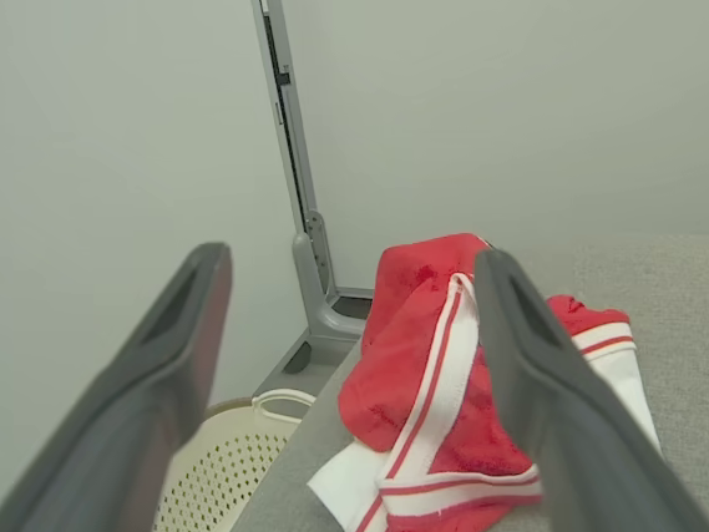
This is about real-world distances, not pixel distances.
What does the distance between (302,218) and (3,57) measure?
56.1 cm

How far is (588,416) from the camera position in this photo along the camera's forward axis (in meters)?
0.075

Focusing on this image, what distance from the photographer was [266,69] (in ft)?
2.909

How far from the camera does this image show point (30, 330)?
0.557 meters

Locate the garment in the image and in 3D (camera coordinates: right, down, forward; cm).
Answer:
[440,405], at (4.5, 7.3, 32.4)

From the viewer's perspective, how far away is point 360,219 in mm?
1088

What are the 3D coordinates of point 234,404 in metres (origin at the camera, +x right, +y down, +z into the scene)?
(-0.150, 0.173, 0.768)

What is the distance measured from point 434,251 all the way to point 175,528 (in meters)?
0.472

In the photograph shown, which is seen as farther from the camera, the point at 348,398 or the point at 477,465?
the point at 348,398

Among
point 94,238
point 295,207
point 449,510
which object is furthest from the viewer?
point 295,207

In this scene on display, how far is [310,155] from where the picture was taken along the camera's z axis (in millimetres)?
1066

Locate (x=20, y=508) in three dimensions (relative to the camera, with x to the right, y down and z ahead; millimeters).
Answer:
(-34, 25, 61)

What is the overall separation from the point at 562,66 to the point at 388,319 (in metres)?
0.582

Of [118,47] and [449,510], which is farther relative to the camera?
[118,47]

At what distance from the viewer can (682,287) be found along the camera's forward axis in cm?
47.1

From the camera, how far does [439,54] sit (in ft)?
2.977

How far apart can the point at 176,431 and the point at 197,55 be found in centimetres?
74.7

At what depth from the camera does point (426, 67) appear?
0.923 metres
